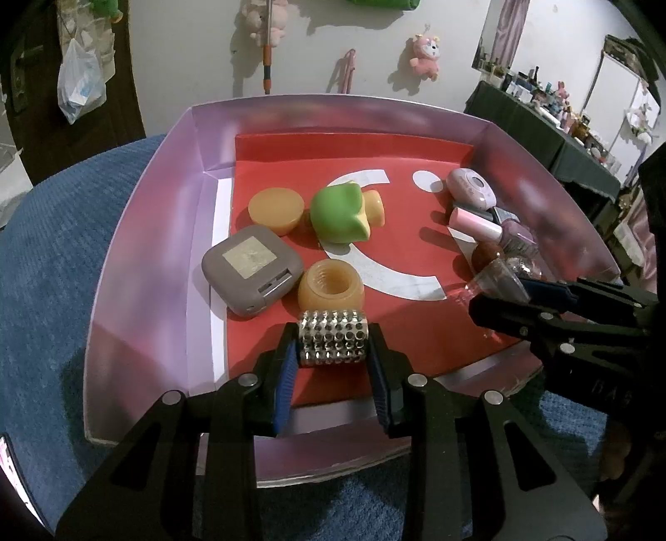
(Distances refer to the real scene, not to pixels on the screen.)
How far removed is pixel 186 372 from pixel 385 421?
101mm

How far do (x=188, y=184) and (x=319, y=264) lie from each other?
0.403ft

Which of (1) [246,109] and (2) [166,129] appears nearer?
(1) [246,109]

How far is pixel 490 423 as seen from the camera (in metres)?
0.051

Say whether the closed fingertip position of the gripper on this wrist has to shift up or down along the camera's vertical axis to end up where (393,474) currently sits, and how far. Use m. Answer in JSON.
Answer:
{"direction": "down", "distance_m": 0.068}

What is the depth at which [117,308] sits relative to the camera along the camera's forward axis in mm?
69

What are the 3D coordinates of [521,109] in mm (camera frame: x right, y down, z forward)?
(926, -762, 809)

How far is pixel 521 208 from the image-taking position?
8.39 inches

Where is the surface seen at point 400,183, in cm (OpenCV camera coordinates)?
(6.5, -7.7, 22.5)

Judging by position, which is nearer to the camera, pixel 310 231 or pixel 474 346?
pixel 474 346

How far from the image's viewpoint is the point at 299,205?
167mm

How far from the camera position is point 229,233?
169 mm

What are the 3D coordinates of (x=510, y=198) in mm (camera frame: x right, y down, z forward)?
(197, -74, 225)

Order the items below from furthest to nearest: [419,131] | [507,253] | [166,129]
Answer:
[166,129], [419,131], [507,253]

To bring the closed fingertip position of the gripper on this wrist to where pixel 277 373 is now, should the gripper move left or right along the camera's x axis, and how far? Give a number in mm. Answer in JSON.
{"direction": "left", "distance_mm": 18}

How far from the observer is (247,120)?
0.598 ft

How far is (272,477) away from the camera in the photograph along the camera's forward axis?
6.2cm

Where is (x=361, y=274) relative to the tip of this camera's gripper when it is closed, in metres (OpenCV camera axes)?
(0.019, -0.030, 0.030)

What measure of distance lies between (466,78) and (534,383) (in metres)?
1.585

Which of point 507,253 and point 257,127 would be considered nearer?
point 507,253

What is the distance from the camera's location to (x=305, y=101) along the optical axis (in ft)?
0.597

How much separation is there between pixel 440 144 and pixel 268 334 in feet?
0.816

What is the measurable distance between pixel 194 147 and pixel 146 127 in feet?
4.416

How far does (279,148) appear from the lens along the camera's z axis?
0.686ft

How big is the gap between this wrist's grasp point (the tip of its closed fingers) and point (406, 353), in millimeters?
44

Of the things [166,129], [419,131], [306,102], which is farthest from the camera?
[166,129]

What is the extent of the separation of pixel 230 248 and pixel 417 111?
210 mm
